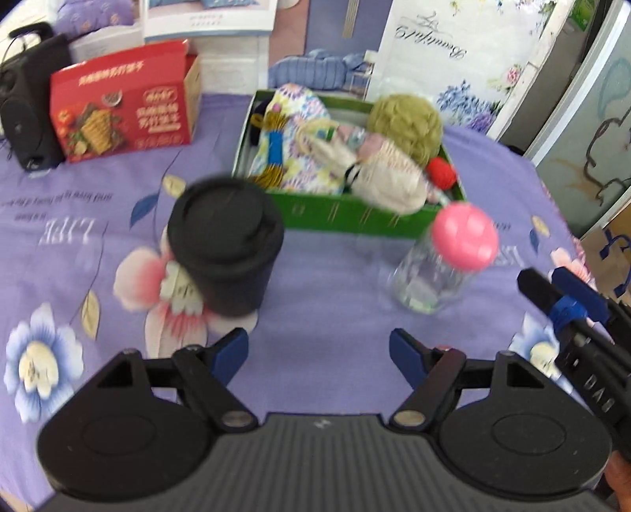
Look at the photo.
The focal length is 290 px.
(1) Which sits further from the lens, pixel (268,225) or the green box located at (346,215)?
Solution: The green box located at (346,215)
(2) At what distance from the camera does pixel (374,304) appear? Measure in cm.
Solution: ~30.9 cm
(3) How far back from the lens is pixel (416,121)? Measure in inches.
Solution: ~12.8 in
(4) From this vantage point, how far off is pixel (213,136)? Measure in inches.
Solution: ~15.4 in
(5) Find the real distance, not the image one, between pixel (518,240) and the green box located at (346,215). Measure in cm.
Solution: ~31.6 cm
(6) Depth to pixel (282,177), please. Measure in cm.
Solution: ~33.3 cm
